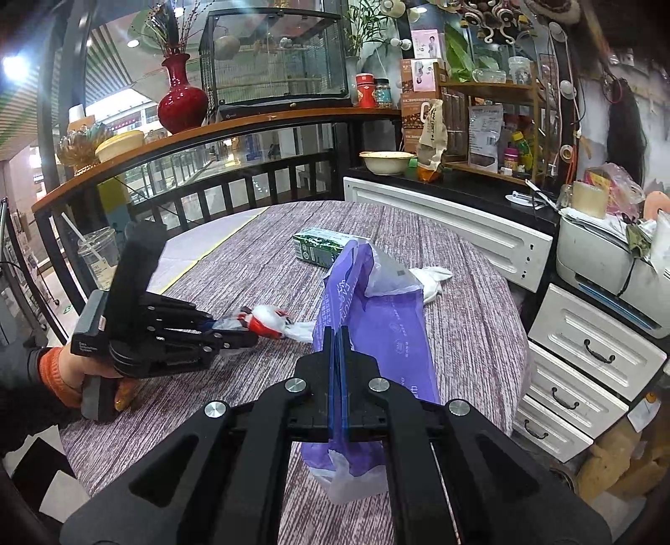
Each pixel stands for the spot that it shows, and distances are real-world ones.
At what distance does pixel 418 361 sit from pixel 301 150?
61.45 inches

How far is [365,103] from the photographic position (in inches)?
36.26

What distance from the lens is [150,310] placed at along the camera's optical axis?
19.2cm

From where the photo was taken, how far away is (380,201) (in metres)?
0.85

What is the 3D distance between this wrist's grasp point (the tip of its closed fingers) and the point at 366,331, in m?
0.02

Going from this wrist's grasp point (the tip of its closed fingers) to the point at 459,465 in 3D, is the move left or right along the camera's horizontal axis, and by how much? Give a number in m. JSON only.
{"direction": "right", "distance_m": 0.031}

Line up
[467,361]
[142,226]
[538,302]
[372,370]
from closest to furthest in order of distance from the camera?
[372,370]
[142,226]
[467,361]
[538,302]

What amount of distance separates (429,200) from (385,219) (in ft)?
0.69

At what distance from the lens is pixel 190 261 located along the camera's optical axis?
46.6cm

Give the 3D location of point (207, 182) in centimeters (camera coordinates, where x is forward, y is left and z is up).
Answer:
(121.6, 70.3, 48.5)

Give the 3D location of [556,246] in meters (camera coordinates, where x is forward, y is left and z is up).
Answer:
(0.413, -0.485, 0.055)

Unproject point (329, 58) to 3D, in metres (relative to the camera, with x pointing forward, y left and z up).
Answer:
(0.912, 0.034, 1.010)

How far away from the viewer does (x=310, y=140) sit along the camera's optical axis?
1.45 m

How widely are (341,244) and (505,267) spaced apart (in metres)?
0.46

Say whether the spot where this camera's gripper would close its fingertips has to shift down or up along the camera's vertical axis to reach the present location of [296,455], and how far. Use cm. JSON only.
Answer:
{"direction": "down", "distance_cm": 10.4}

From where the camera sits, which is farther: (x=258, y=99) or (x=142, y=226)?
(x=258, y=99)

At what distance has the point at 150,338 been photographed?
0.16 metres

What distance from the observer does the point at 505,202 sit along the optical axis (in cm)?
52.1

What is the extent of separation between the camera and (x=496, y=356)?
0.712 ft

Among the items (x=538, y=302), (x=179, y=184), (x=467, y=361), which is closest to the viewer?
(x=467, y=361)

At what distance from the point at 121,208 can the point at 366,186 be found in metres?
1.27

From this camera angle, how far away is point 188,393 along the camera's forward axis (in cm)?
20.8

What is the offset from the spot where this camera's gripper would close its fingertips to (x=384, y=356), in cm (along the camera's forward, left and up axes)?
(0.2, -2.4, -0.9)

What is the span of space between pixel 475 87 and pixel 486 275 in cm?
63.3

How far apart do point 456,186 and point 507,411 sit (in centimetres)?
63.0

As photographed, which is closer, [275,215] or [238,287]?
[238,287]

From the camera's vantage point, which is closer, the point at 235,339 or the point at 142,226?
the point at 142,226
